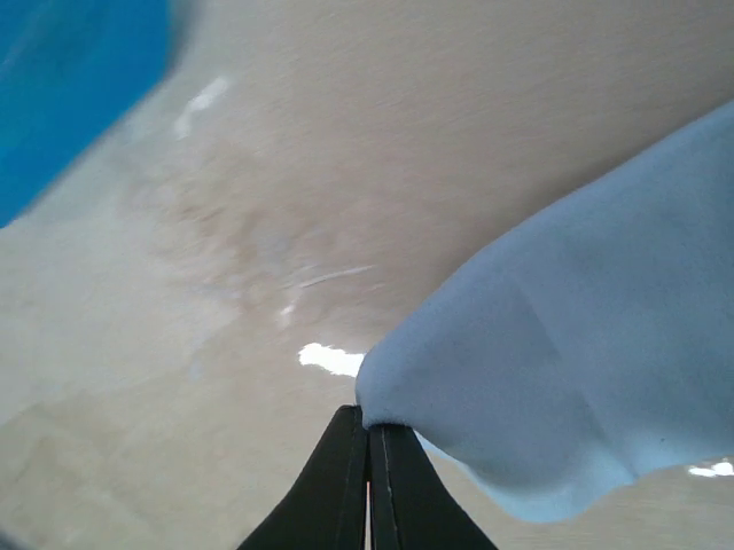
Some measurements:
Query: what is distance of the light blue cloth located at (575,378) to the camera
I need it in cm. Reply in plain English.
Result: The camera is separated from the light blue cloth located at (575,378) by 10 cm.
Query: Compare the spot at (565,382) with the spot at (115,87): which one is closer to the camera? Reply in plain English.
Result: Between the spot at (565,382) and the spot at (115,87), the one closer to the camera is the spot at (565,382).
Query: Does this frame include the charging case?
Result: no
